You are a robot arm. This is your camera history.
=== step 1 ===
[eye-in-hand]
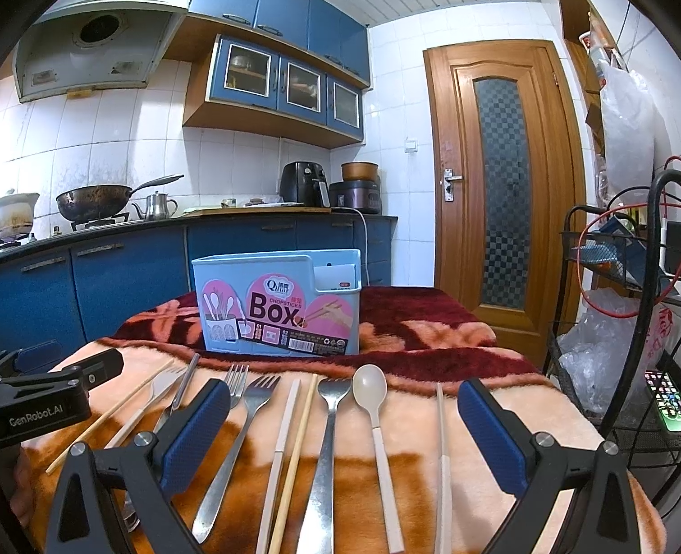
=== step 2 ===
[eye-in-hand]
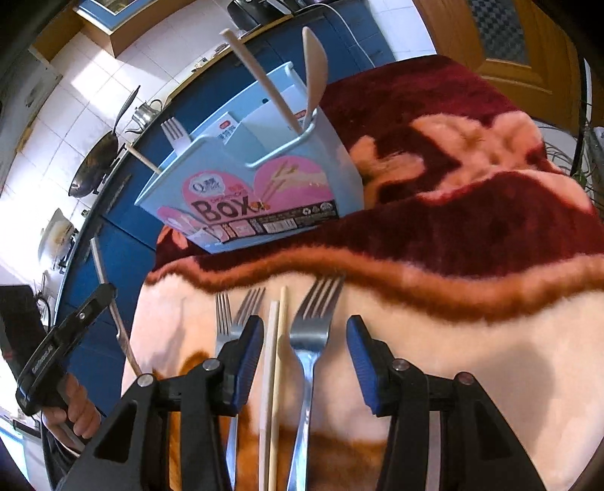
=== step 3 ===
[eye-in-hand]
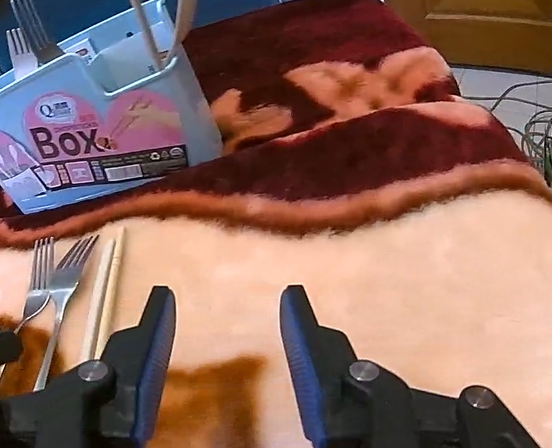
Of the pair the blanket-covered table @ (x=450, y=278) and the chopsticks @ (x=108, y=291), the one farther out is the chopsticks.
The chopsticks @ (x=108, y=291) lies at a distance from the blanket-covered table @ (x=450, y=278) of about 6.7 in.
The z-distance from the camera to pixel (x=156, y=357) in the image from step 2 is 9.1 in.
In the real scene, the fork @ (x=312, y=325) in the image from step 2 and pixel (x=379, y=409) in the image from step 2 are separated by 2.5 in, point to point.
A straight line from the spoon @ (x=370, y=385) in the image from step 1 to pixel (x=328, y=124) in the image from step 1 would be 61.5 in long.
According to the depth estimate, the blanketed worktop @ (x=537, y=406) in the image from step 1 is 6.4 in from the camera.
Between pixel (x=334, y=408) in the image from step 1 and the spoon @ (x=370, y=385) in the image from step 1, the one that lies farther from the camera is the spoon @ (x=370, y=385) in the image from step 1.
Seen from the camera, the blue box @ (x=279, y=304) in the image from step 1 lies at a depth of 10.9 in.
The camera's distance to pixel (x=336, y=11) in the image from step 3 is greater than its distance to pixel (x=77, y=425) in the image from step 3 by 13.3 in.
